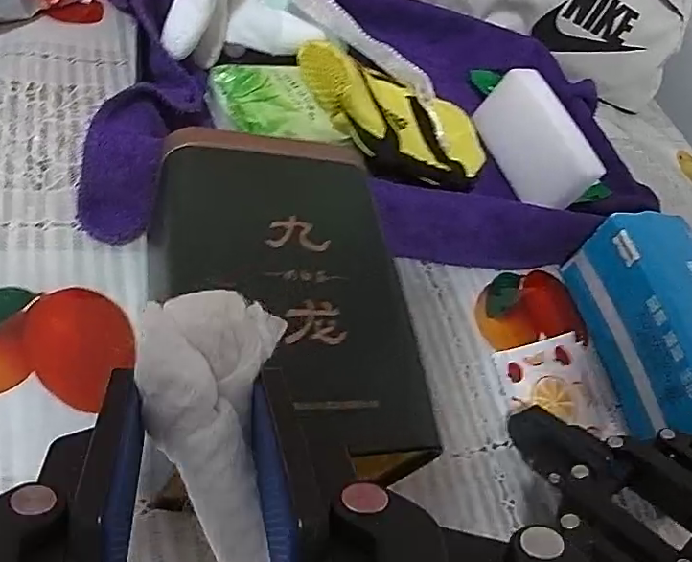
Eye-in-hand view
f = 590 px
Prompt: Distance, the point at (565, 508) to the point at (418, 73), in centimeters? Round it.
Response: 24 centimeters

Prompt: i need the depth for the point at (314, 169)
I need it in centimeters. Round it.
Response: 21 centimeters

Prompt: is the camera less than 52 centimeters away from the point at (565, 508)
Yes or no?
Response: yes

